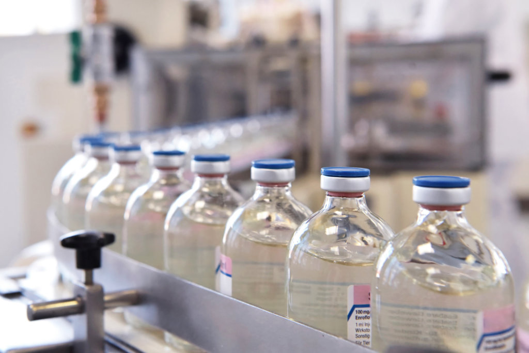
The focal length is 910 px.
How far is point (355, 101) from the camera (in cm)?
130.3
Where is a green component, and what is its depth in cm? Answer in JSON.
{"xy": [75, 57], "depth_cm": 94.6}
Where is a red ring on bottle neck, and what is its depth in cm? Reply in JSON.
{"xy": [441, 207], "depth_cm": 33.7}
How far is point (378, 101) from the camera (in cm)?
129.1
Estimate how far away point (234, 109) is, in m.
1.406
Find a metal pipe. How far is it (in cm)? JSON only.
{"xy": [55, 308], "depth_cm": 42.5}
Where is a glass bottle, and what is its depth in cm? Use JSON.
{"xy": [199, 227], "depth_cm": 42.9}
